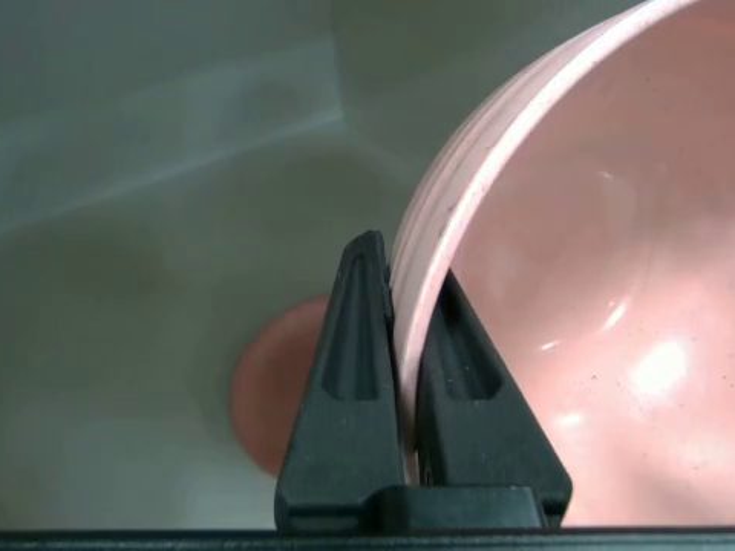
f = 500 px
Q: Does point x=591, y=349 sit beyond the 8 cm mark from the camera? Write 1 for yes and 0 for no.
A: 1
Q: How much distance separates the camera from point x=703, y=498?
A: Around 14.7 cm.
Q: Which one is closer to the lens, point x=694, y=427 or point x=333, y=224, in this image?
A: Point x=694, y=427.
